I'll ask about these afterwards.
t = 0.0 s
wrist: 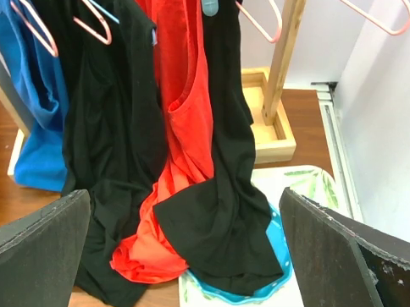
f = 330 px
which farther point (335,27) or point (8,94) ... point (335,27)
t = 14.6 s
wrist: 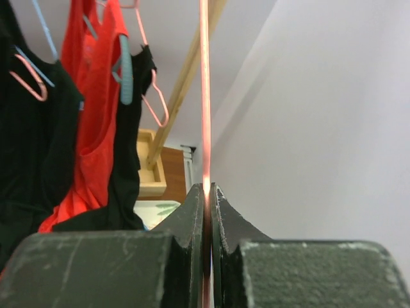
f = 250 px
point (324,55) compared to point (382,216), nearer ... point (382,216)
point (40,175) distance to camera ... 0.538 metres
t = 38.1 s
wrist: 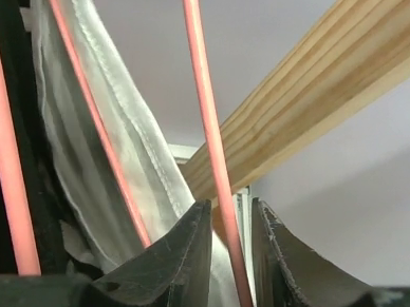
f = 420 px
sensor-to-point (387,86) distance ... 0.178 metres
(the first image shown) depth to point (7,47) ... 0.539 metres
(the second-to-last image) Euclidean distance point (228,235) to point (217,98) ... 0.807 metres
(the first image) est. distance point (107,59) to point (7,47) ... 0.195 metres
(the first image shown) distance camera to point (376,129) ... 0.646 metres
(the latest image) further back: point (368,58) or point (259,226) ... point (368,58)
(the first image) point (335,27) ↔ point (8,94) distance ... 0.684 metres
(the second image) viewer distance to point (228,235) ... 0.073 metres
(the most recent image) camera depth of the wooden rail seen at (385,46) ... 0.166 metres
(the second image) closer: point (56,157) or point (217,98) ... point (56,157)
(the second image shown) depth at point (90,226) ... 0.543 metres
